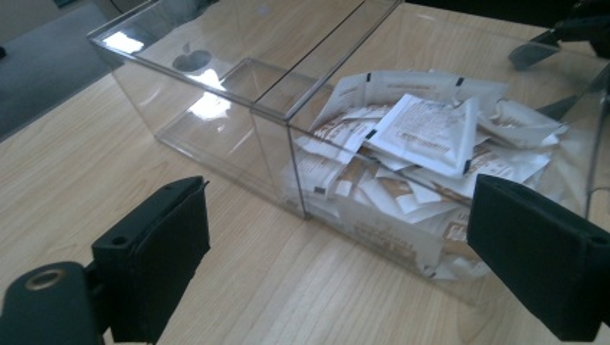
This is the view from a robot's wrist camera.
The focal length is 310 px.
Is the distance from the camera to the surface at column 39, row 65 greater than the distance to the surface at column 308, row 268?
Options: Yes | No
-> Yes
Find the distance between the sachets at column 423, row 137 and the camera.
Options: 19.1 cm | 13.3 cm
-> 19.1 cm
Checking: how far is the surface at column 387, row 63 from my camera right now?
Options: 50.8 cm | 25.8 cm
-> 25.8 cm
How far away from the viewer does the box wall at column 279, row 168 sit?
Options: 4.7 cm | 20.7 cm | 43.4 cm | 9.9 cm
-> 20.7 cm
